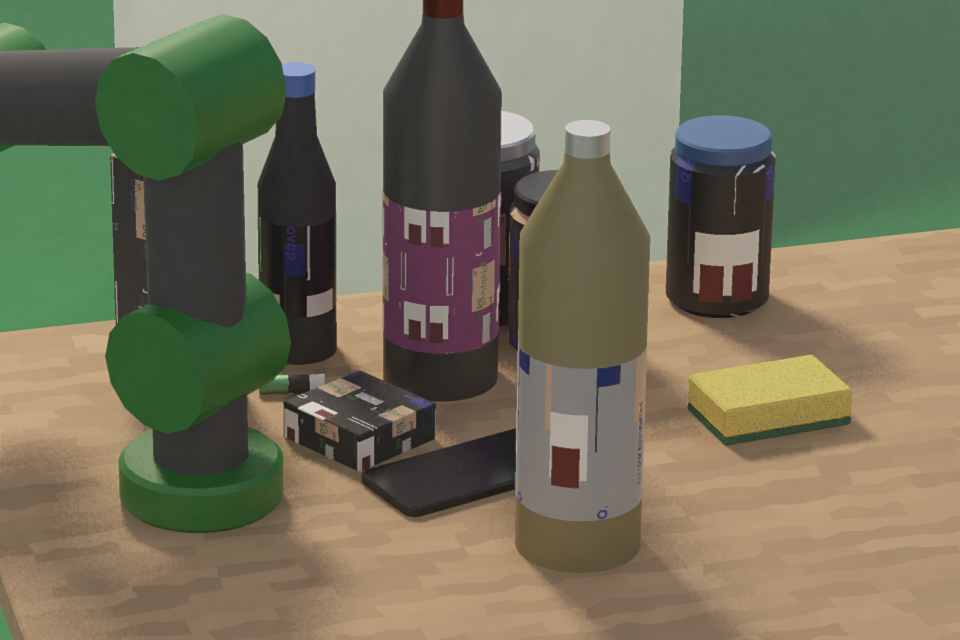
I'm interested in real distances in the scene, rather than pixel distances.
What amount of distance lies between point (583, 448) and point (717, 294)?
1.459 feet

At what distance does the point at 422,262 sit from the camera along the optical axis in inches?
109.17

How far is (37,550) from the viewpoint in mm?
2593

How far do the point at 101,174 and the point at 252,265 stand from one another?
51.8cm

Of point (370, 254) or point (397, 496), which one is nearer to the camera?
point (397, 496)

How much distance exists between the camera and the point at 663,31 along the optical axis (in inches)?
179.39

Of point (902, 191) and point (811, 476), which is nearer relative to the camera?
point (811, 476)

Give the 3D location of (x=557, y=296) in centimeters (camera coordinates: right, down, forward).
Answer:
(5.2, -1.6, 249.1)

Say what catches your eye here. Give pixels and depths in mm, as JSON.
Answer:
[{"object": "sponge", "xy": [769, 399], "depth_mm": 2760}]

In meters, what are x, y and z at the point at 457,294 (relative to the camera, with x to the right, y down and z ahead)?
(-0.017, -0.019, 2.783)

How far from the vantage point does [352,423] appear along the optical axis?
271.4 cm

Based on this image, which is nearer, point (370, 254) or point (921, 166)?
point (370, 254)

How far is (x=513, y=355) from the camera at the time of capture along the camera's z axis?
2895mm

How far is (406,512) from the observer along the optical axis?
8.673ft

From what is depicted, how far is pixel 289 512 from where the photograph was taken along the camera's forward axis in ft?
8.693

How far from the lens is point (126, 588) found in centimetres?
254.5

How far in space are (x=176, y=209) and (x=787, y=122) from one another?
8.901ft

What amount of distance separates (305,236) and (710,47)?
2.675 m
